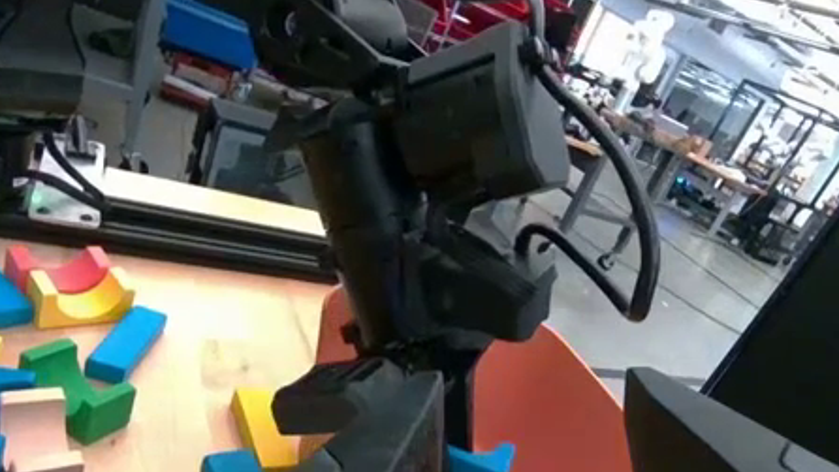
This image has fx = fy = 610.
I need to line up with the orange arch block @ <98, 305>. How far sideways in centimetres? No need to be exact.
28 centimeters left
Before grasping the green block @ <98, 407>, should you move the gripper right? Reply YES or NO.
NO
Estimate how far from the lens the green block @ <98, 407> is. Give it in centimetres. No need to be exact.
roughly 34 centimeters
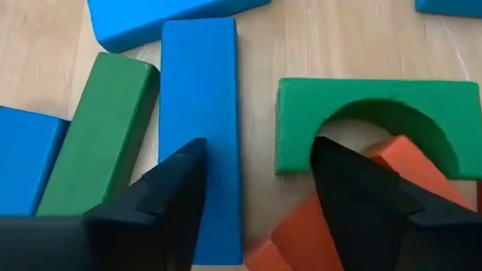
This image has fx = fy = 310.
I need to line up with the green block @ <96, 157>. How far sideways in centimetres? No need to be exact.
6 centimeters left
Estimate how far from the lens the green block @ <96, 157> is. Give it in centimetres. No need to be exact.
roughly 12 centimeters
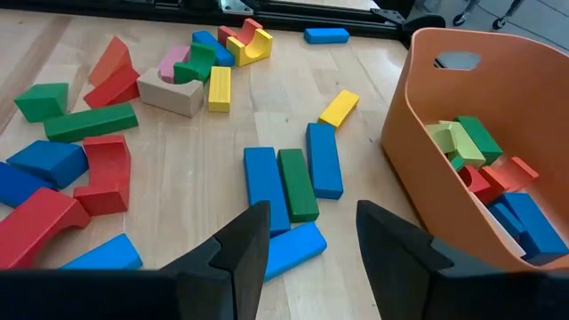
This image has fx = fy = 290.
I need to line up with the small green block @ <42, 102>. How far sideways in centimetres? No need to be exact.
23 centimeters left
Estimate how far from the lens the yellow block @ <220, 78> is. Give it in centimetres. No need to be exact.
roughly 34 centimeters
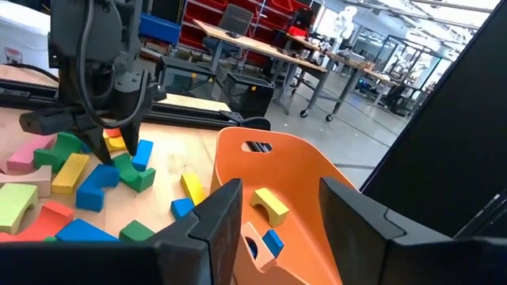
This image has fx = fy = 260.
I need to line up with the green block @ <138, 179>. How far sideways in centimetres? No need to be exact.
18 centimeters left
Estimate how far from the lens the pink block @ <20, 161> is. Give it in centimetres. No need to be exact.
roughly 33 centimeters
